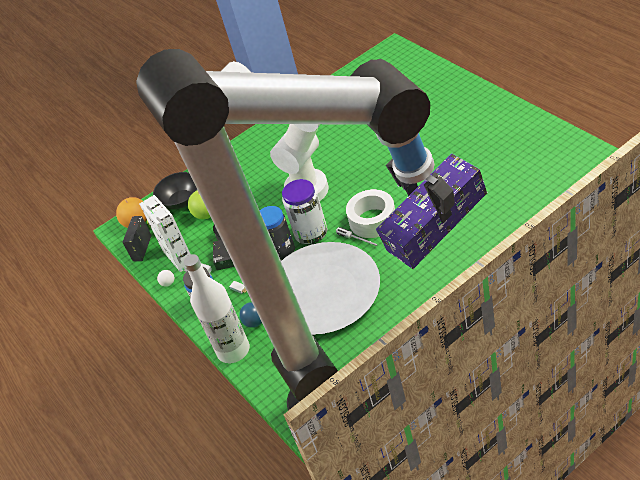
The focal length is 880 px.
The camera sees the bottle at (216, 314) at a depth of 1.81 metres.
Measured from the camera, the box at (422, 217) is 1.56 metres away.
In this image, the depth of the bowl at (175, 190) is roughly 2.34 metres.
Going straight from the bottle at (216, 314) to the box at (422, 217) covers 0.50 metres.
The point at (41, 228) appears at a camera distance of 3.82 metres.
